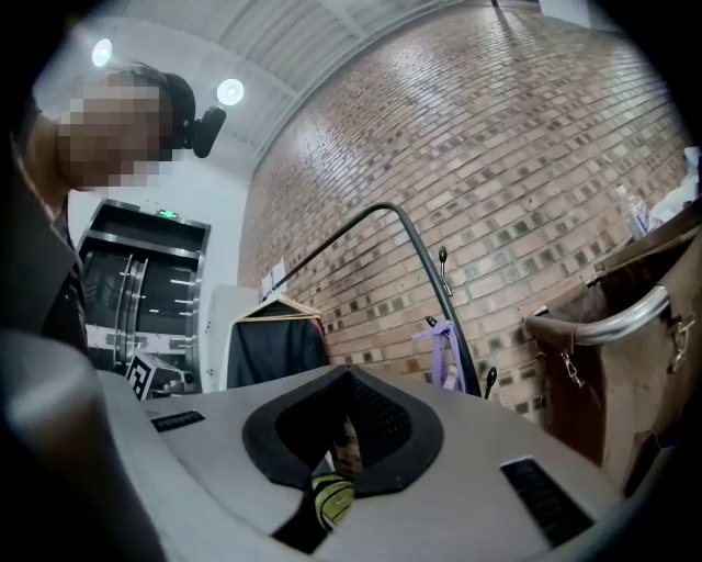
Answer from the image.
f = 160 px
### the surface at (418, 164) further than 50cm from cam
Yep

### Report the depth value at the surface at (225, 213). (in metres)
Approximately 2.389m

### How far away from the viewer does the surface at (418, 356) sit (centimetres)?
Approximately 56.6cm

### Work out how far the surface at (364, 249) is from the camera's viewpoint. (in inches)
Approximately 31.4in

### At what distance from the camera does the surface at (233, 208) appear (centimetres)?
Approximately 253.6cm

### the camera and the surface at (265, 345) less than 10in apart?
Nope

